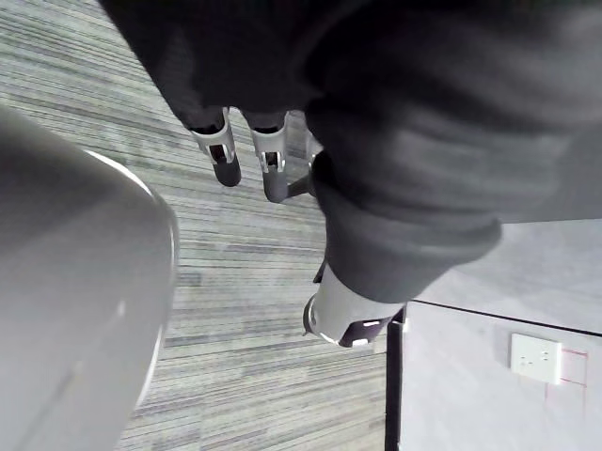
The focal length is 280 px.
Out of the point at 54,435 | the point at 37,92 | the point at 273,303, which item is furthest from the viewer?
the point at 273,303

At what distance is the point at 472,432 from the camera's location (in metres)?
0.69

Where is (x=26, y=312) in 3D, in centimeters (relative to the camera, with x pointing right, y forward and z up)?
(-6.4, 6.5, -1.8)

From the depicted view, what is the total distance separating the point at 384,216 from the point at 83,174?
0.305 ft

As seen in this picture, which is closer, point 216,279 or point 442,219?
point 442,219

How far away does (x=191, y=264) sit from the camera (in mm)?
540

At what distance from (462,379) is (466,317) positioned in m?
0.16

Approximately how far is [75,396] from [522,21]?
0.400 ft

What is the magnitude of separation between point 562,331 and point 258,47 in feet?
2.48

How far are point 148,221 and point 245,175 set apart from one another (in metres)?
0.52

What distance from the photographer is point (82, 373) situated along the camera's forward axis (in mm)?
75

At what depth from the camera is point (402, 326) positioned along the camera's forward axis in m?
0.87

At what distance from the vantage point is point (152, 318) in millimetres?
96

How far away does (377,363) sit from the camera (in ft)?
2.70

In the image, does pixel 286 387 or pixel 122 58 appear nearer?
pixel 122 58

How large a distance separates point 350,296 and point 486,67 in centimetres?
9.0

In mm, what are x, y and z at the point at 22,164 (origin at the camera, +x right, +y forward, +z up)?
(-77, 76, 19)

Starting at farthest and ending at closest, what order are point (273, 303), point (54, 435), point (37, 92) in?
1. point (273, 303)
2. point (37, 92)
3. point (54, 435)

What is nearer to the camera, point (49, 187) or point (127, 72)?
point (49, 187)

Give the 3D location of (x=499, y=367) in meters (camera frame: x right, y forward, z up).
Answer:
(0.439, 0.656, -0.305)

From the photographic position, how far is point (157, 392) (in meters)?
0.52

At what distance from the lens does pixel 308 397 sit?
698 millimetres

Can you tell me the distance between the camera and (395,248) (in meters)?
0.09
